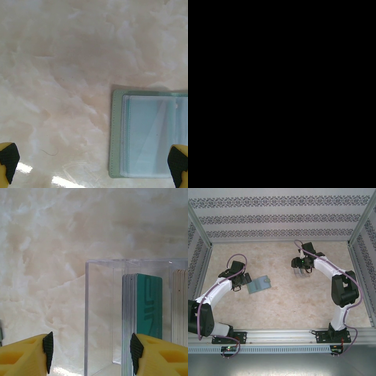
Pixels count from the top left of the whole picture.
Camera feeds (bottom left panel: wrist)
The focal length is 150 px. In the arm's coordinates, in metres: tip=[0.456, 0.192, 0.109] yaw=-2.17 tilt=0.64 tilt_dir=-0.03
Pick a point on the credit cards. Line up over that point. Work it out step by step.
Credit cards: at (143, 305)
Where the gripper would land: (121, 319)
Gap right in the picture ≈ 0.028 m
Gap up in the picture ≈ 0.019 m
Picture right, in the arm's axes = (cos(yaw), sin(yaw)) = (cos(-2.17), sin(-2.17)) = (-0.564, -0.826)
Picture up, in the arm's axes = (-sin(yaw), cos(yaw)) = (0.826, -0.564)
Move = gap right × picture right + gap up × picture up = 0.028 × (-0.564, -0.826) + 0.019 × (0.826, -0.564) = (0.000, -0.034) m
New position = tip + move = (0.456, 0.192) + (0.000, -0.034) = (0.456, 0.158) m
Length of the move = √(0.000² + (-0.034)²) = 0.034 m
Lined up already (within 0.02 m)? 0.034 ≥ 0.02, so no
